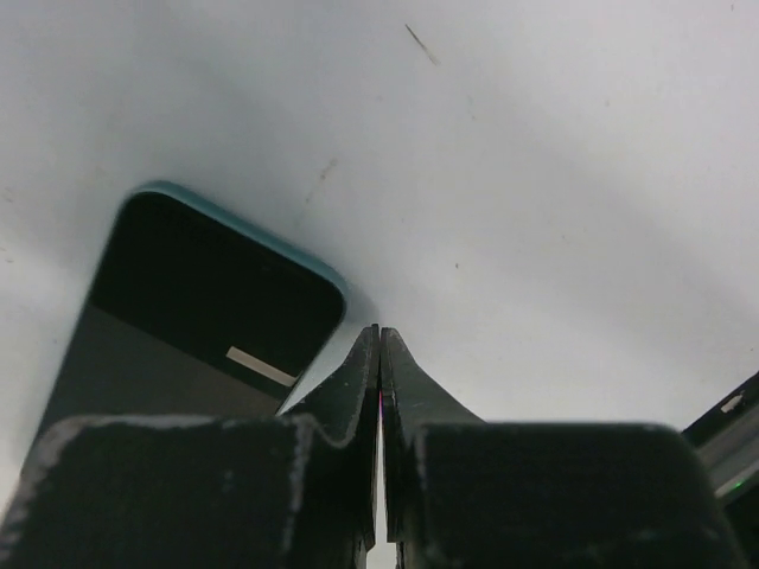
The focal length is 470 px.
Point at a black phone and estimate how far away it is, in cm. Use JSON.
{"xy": [206, 317], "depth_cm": 14.9}
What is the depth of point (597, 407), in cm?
18.0
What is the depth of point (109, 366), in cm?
15.6
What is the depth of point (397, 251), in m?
0.146
